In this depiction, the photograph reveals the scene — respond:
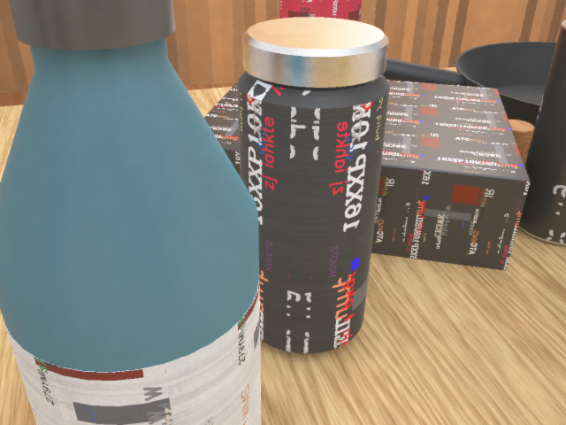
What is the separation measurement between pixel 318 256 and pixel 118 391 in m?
0.128

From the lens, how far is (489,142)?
13.45 inches

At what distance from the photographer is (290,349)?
0.263 meters

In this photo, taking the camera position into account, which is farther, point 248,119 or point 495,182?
point 495,182

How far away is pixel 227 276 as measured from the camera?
11.9 centimetres

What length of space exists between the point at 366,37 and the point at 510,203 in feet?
0.491

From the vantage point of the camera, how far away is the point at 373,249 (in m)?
0.343

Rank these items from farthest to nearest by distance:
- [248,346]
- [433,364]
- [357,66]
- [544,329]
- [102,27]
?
[544,329] > [433,364] > [357,66] > [248,346] > [102,27]

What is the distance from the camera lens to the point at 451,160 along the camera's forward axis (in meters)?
0.319

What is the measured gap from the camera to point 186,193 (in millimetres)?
111

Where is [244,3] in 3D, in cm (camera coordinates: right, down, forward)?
(-18.1, -98.1, 261.7)

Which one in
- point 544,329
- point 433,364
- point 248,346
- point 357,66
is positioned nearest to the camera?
point 248,346

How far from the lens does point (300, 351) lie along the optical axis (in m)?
0.263

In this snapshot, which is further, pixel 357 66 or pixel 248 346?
pixel 357 66

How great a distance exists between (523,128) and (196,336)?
38.2 cm

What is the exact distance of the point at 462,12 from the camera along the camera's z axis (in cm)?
282.8

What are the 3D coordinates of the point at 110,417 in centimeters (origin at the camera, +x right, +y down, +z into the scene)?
(-3.8, 4.5, 12.2)

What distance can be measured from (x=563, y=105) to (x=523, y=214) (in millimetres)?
76

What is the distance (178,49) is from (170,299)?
2.724 metres

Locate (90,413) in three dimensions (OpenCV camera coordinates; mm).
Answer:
(-42, 44, 122)

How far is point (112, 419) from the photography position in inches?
4.83

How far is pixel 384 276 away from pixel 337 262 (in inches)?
3.72
